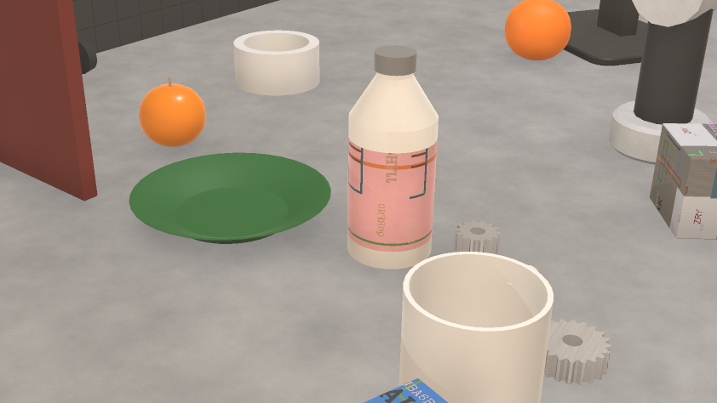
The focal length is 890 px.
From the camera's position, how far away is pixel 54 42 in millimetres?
704

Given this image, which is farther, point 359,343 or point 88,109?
point 88,109

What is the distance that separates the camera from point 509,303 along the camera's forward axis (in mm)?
506

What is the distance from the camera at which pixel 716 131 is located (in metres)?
0.74

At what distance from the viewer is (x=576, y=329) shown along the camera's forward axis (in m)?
0.57

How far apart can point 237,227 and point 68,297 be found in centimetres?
14.7

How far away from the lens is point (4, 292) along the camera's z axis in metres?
0.63

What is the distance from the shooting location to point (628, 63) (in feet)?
3.71

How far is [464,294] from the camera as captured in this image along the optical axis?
51.4 cm

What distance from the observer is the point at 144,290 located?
638mm

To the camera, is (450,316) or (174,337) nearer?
(450,316)

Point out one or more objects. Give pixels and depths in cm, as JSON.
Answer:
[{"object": "bottle", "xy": [392, 166], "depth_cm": 63.2}, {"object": "gear", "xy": [477, 237], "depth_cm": 67.6}]

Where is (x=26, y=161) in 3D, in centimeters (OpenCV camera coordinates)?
(-29.7, -3.6, 79.7)

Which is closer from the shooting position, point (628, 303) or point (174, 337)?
point (174, 337)

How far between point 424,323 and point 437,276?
5.9 cm

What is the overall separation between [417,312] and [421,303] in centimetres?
5.2

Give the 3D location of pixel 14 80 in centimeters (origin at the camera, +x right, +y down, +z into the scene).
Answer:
(-29.4, -10.4, 76.2)

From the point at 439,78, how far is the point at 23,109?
1.628ft
